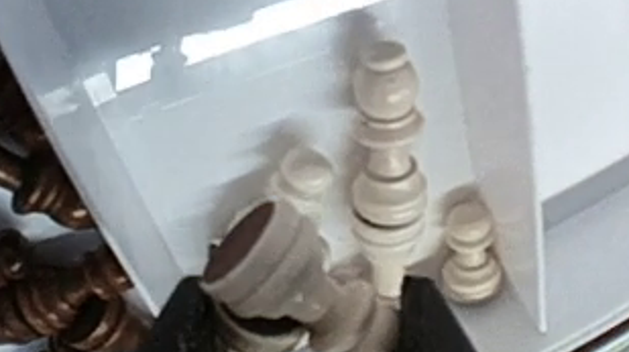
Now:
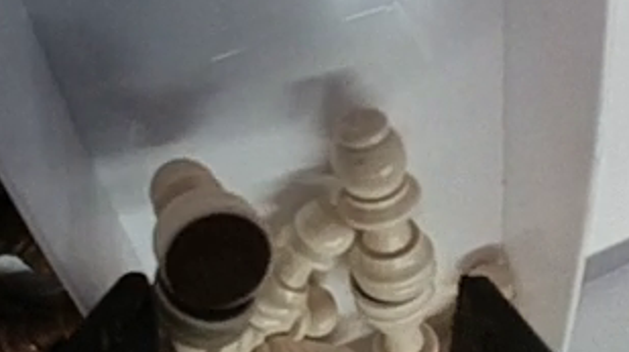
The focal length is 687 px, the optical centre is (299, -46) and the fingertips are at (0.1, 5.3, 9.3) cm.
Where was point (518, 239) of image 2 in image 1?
[486, 177]
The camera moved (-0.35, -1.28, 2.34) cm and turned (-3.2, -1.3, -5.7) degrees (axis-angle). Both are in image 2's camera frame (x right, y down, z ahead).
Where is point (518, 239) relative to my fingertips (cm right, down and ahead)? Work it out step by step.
Same point in image 1: (486, 177)
Lens distortion: too large to triangulate
Estimated depth ~ 13.5 cm
Right of the camera ~ 4.7 cm
Down from the camera ~ 6.2 cm
From the fingertips = (right, down, depth) - fingertips = (4.7, 6.2, 13.5) - (0.1, 5.3, 9.3) = (4.6, 0.9, 4.2) cm
Is that point where the fingertips would close? no
